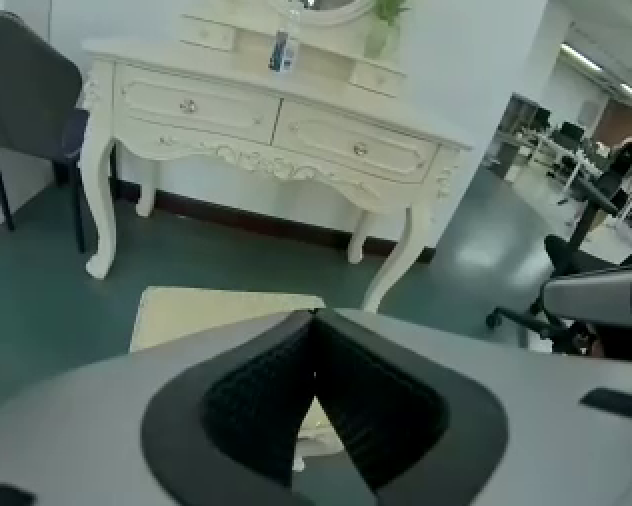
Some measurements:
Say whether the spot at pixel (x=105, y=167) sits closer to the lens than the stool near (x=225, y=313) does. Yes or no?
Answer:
No
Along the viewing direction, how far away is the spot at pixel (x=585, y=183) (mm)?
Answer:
That's 4323mm.
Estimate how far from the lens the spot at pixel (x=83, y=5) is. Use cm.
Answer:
Roughly 64.4cm.
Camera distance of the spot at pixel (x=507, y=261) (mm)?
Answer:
About 1822mm from the camera.
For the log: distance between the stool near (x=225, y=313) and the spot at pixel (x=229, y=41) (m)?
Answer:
Looks like 0.735m.
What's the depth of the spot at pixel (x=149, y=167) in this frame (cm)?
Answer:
103.3cm.
